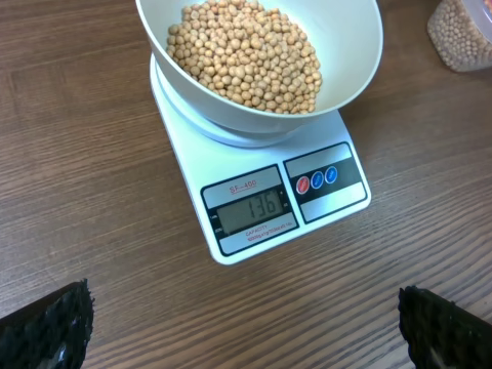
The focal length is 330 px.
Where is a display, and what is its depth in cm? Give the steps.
Pixel: (258, 208)
Opposite edges: (222, 222), (279, 199)
Apparent size = √((279 − 222)² + (222 − 199)²) = 61 px
Physical size ≈ 5.0 cm
Distance from the camera = focal length × physical size / apparent size = 330 × 5.0 / 61 = 27.0 cm
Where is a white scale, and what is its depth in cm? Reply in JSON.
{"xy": [275, 185], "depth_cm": 27.0}
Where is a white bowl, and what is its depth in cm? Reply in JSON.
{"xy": [340, 24], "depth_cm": 26.3}
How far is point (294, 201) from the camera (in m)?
0.274
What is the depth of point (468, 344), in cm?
7.0
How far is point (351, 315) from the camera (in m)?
0.279
